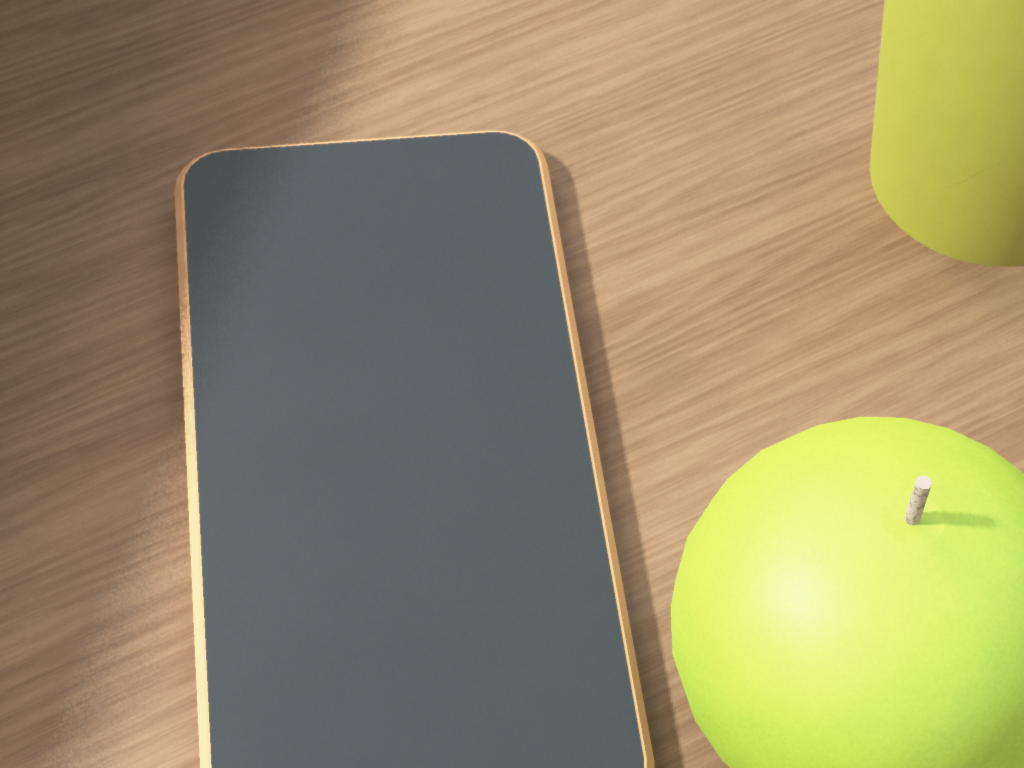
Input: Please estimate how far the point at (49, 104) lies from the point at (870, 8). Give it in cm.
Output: about 18.6 centimetres
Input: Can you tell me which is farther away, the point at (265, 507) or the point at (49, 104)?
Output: the point at (49, 104)
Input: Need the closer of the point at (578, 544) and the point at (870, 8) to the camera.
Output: the point at (578, 544)
